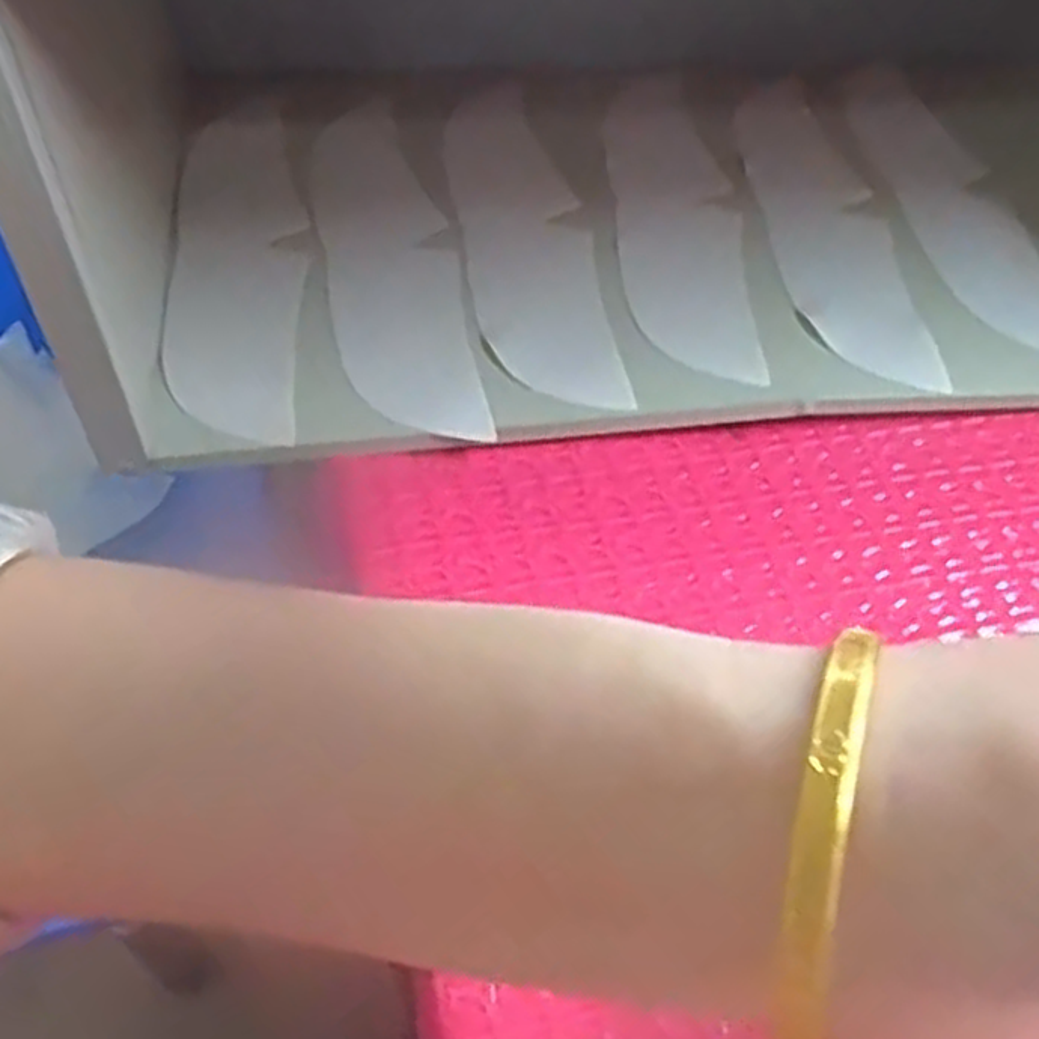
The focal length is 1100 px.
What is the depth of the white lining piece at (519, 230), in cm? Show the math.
Opposite edges: (492, 89), (575, 405)
True span ≈ 16.3 cm
Apparent span = √((575 − 492)² + (405 − 89)²) = 327 px
Depth = focal length × true span / apparent span = 1100 × 16.3 / 327 = 54.8 cm
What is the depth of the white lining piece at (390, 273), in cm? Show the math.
Opposite edges: (369, 103), (436, 435)
True span ≈ 16.4 cm
Apparent span = √((436 − 369)² + (435 − 103)²) = 339 px
Depth = focal length × true span / apparent span = 1100 × 16.4 / 339 = 53.2 cm
